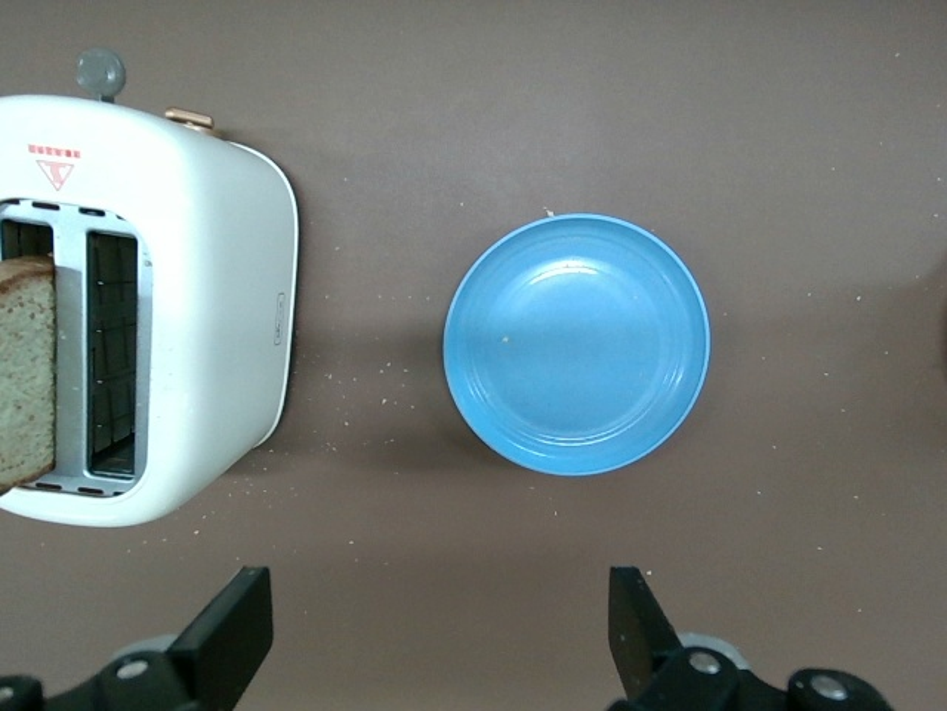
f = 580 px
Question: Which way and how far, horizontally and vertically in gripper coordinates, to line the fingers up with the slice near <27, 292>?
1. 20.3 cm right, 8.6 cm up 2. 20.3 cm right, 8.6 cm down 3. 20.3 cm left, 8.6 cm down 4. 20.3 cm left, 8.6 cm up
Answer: 4

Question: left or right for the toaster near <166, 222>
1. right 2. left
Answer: 2

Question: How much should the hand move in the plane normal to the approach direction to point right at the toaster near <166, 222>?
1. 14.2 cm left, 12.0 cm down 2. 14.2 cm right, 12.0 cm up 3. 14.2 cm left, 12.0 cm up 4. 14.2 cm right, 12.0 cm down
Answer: 3

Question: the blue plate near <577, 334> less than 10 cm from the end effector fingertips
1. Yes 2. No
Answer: 2

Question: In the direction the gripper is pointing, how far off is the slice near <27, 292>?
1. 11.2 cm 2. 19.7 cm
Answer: 1

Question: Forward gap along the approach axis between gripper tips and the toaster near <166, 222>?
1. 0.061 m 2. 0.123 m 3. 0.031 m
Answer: 2

